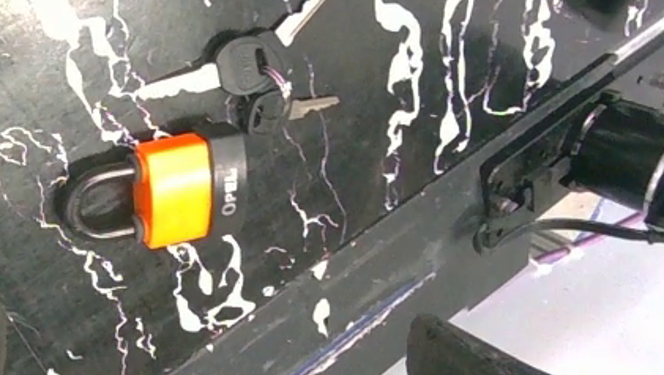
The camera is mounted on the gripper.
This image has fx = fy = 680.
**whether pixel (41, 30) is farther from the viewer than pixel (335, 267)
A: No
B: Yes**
A

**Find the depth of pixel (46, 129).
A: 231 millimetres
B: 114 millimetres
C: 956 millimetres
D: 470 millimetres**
A

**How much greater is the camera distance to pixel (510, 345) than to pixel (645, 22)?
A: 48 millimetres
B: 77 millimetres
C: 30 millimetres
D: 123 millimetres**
B

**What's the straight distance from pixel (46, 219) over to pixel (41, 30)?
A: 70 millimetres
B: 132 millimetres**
A

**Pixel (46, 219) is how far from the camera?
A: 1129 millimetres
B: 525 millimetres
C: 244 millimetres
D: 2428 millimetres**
C

